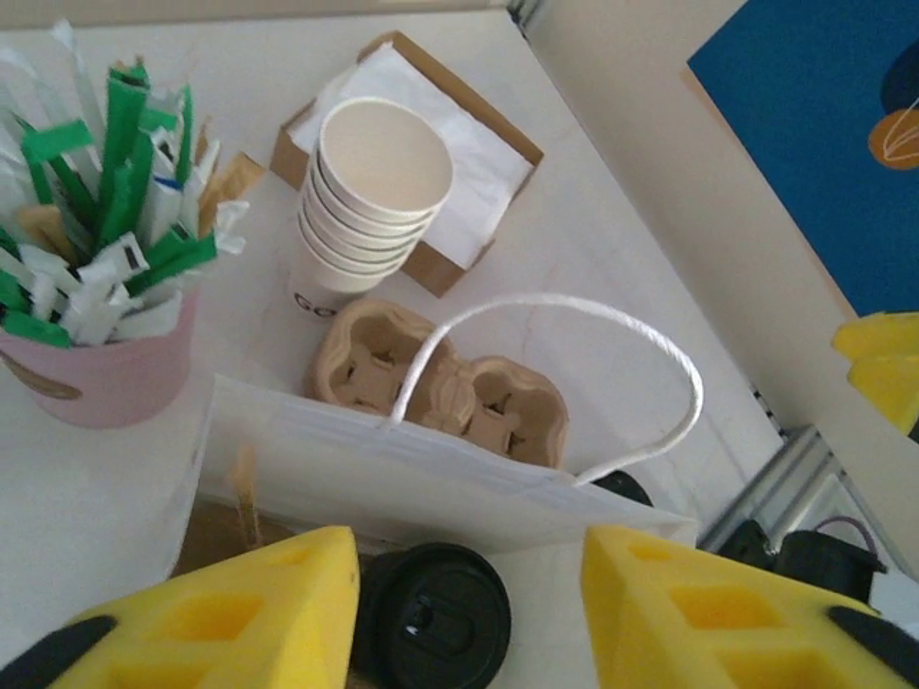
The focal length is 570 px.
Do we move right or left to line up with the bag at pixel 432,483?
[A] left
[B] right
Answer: A
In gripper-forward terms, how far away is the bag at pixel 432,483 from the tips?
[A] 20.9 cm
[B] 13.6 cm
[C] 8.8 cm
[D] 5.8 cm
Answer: B
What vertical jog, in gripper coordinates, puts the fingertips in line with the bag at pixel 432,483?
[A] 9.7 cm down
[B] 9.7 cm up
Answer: A
